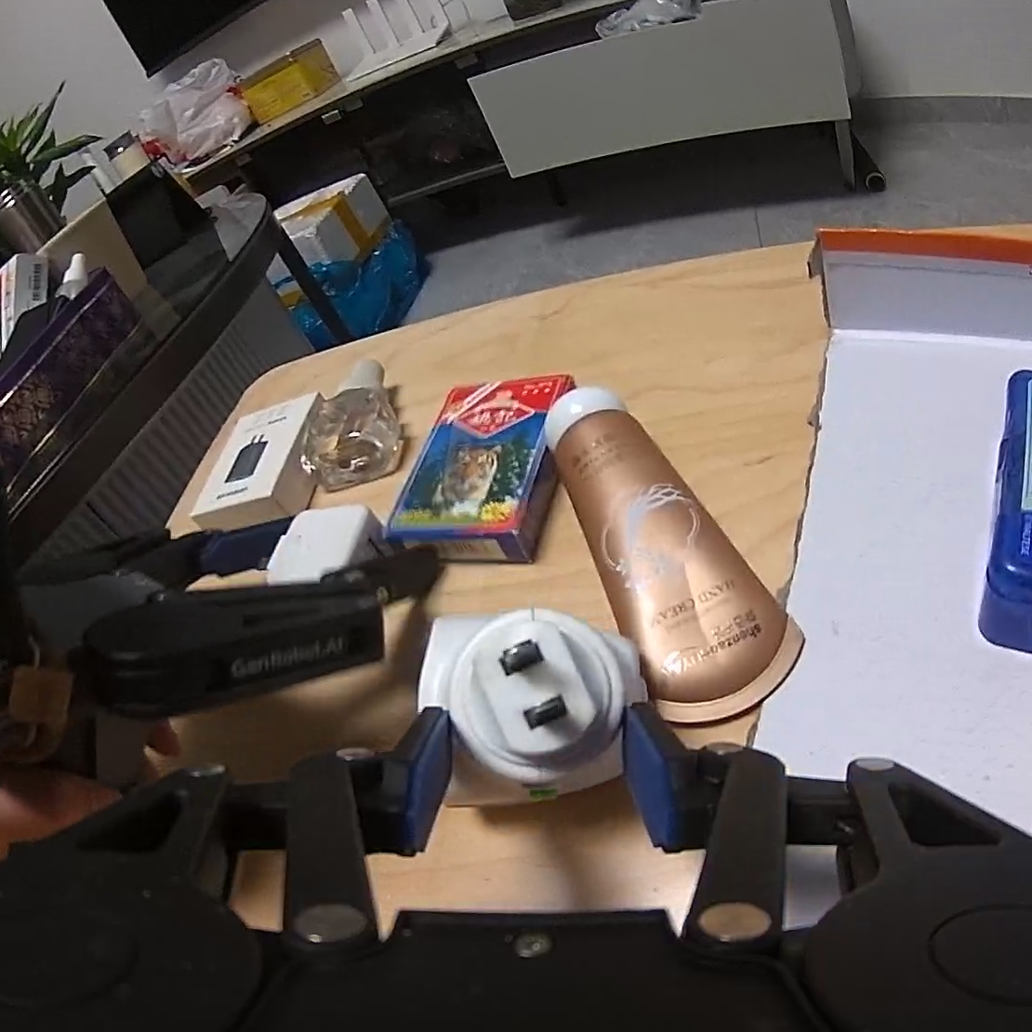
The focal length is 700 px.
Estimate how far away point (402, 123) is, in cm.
119.0
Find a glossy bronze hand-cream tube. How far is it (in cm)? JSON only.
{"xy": [653, 554], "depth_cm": 21.3}
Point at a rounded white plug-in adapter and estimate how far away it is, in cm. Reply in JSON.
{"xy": [528, 695], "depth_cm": 13.2}
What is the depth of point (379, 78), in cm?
108.2
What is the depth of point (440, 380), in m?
0.358
